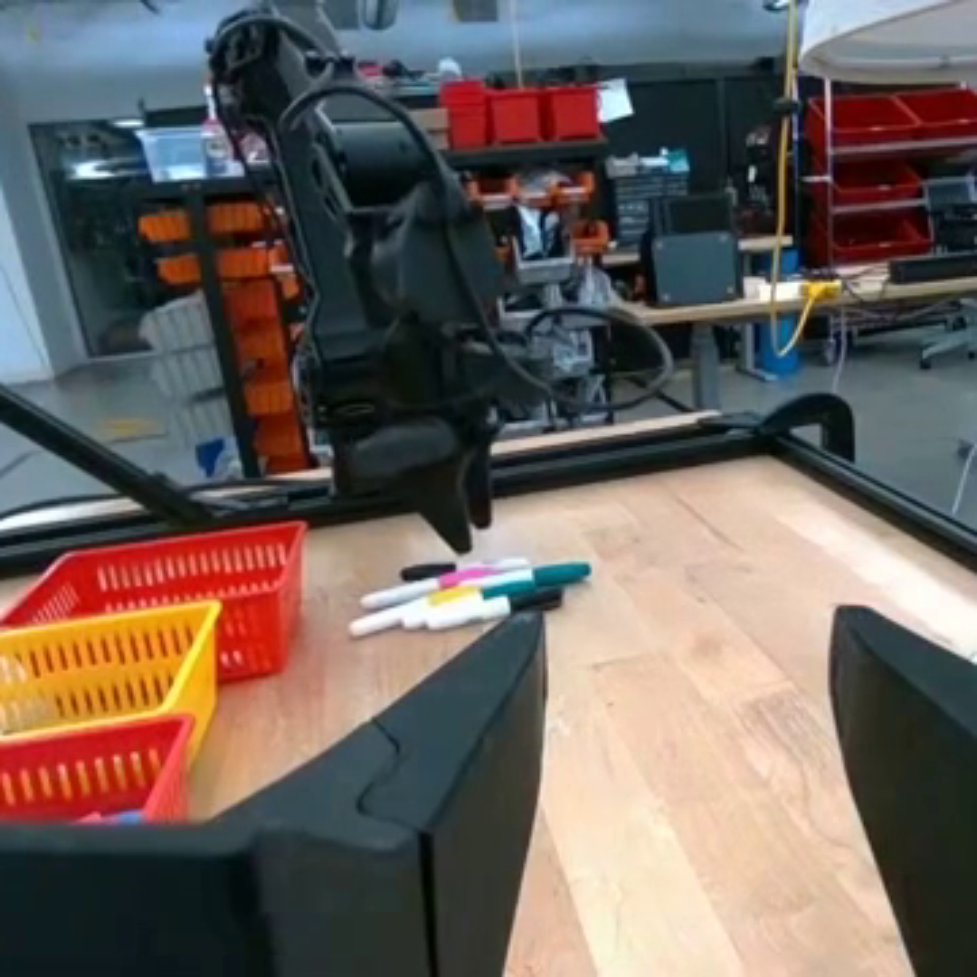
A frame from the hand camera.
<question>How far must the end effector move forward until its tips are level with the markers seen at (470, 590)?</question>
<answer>approx. 394 mm</answer>
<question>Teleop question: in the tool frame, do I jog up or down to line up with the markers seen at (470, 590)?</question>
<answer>down</answer>
